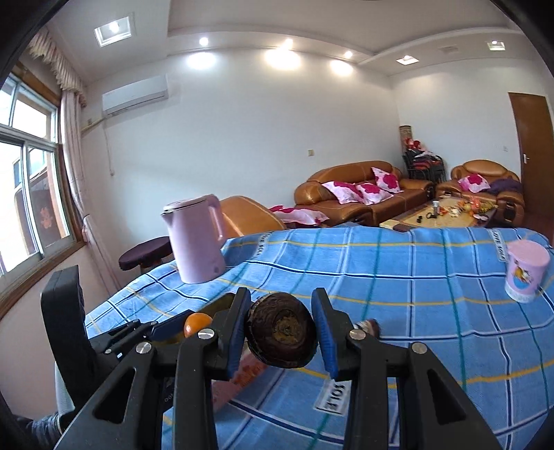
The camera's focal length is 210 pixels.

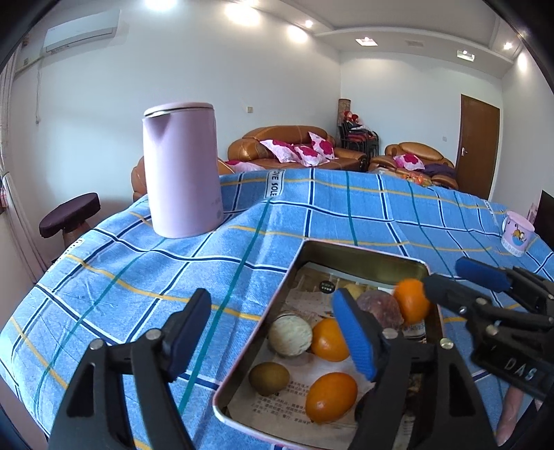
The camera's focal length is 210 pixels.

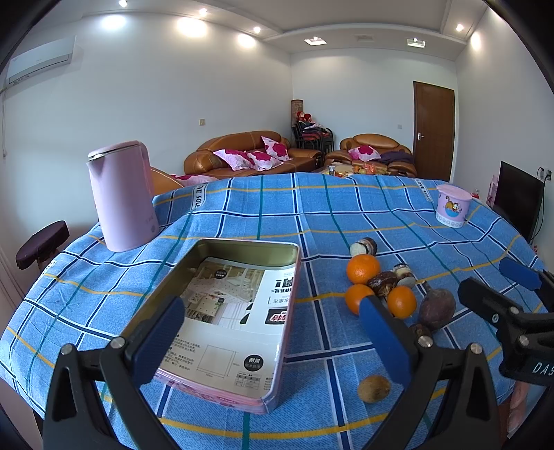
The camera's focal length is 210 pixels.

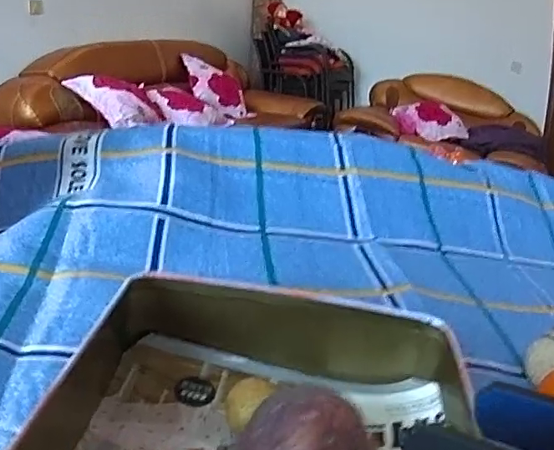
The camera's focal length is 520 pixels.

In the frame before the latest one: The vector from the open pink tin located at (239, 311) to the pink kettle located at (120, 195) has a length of 1.0 ft.
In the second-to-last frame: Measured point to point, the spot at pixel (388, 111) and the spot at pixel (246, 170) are 10.4 ft apart.
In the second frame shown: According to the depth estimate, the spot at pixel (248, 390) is 0.4 ft from the camera.
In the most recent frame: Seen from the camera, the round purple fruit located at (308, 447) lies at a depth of 0.5 ft.
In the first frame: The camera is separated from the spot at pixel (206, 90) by 6.6 ft.
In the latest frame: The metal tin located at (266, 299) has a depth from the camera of 0.8 ft.
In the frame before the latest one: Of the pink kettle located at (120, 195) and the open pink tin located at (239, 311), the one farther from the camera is the pink kettle.
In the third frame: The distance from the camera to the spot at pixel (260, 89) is 10.2 ft.
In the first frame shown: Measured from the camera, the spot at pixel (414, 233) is 1.3 ft away.
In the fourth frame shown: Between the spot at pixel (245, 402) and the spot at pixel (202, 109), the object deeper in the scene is the spot at pixel (202, 109).
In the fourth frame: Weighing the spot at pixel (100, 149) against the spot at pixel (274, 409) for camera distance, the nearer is the spot at pixel (274, 409).
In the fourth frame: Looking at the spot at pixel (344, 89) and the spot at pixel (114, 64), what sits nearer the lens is the spot at pixel (114, 64).
